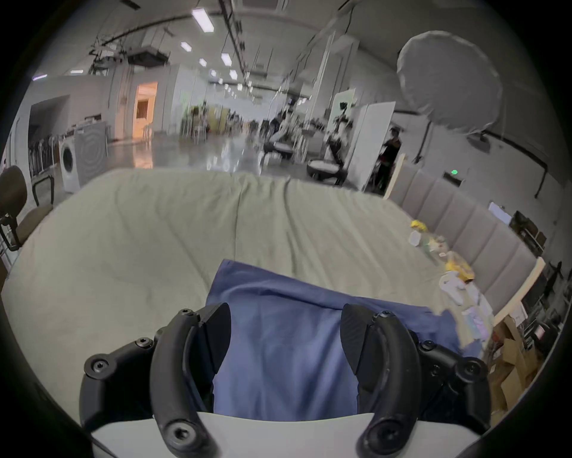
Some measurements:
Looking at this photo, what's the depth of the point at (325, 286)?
13.7 inches or so.
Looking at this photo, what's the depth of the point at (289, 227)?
20.2 inches or so.
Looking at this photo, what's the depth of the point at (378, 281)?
15.7 inches or so.
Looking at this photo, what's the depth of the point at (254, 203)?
23.2 inches or so.
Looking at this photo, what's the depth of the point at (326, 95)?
173.4 inches or so.
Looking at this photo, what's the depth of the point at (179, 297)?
9.4 inches or so.
